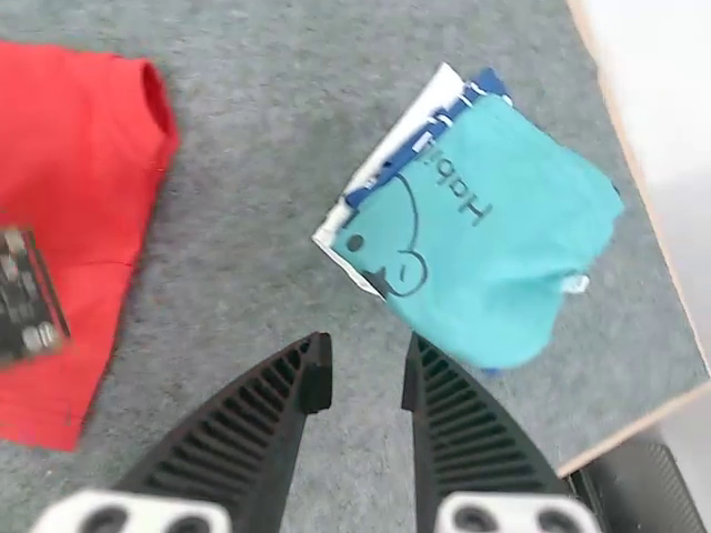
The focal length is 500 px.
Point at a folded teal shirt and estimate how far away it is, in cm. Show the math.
Position in the image: (501, 267)
Endpoints: (380, 142), (570, 294)
Size in pixels = √((570 - 380)² + (294 - 142)²) = 243 px
True size ≈ 16.7 cm
Depth = focal length × true size / size in pixels = 500 × 16.7 / 243 = 34.4 cm
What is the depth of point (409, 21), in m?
0.39
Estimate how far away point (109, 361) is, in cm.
28.0
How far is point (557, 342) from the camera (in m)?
0.39
